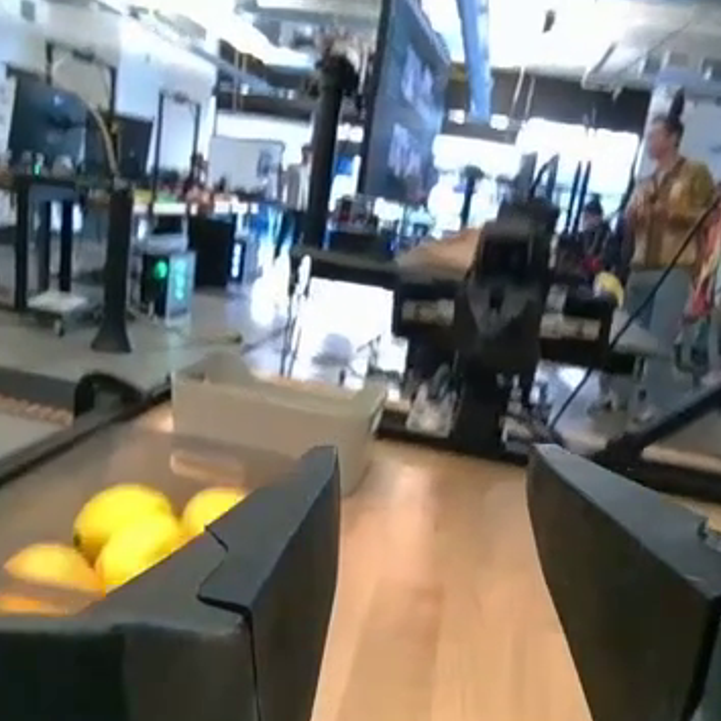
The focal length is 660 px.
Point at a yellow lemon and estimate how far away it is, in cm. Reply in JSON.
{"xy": [125, 504], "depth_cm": 41.8}
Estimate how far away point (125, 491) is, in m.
0.429
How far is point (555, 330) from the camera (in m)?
0.573
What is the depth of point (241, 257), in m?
5.298
